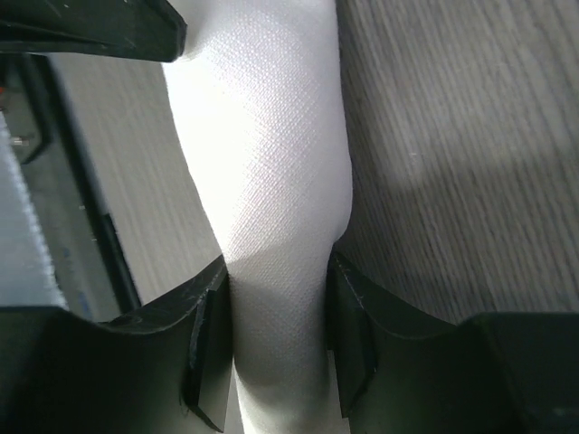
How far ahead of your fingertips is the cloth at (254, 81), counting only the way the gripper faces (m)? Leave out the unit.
0.016

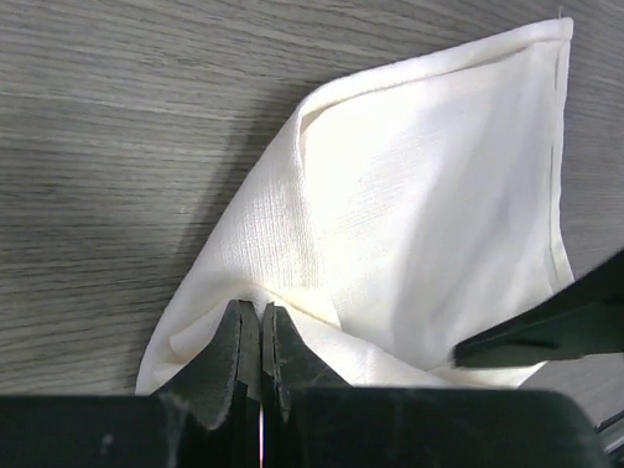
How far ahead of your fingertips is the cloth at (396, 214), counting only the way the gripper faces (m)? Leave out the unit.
0.058

